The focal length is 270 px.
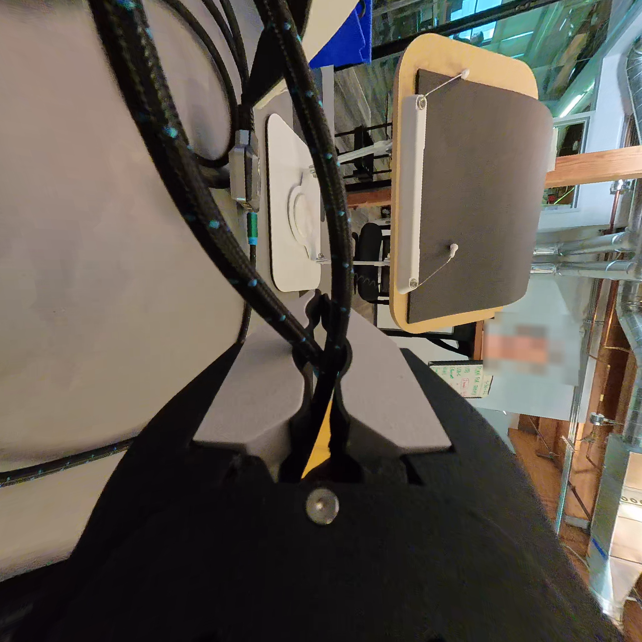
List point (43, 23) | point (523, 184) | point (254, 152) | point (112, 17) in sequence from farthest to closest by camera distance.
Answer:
point (523, 184) > point (254, 152) > point (43, 23) > point (112, 17)

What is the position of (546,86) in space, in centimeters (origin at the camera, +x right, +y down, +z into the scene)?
(322.2, -335.6, 385.3)

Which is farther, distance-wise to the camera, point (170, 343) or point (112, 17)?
point (170, 343)

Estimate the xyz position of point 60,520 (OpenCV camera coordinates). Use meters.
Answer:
(-0.156, 0.119, 0.162)

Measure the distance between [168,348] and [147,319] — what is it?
0.099 feet

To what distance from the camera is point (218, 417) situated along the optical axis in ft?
0.229

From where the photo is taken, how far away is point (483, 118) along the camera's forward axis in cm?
33.8

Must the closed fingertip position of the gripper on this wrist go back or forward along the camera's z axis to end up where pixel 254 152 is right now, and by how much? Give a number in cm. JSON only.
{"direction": "forward", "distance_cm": 8.2}

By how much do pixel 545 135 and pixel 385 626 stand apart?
62.4 cm

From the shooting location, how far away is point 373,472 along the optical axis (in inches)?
2.61

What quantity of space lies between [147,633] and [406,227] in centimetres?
34.2

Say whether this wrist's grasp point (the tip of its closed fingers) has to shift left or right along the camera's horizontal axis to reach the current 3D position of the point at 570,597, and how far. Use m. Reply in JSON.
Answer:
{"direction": "right", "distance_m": 0.039}

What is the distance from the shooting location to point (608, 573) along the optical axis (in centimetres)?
263.0

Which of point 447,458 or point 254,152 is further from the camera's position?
point 254,152

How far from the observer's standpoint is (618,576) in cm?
261.4

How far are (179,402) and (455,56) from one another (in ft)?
1.449

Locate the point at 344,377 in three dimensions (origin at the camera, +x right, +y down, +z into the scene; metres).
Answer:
(0.007, 0.017, 0.082)

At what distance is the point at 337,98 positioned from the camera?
2578 millimetres

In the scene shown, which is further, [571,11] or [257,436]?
[571,11]

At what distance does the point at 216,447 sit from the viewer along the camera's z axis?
0.208ft

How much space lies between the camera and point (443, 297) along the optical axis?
1.255 feet

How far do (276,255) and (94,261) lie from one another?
21.6cm

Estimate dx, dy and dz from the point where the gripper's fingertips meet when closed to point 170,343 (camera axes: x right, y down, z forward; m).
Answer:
(-0.126, 0.034, 0.073)

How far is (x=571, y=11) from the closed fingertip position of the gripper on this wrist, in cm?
608.9

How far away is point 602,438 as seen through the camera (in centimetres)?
322.5

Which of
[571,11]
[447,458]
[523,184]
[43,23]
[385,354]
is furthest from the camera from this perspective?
[571,11]

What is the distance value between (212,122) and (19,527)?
325 millimetres
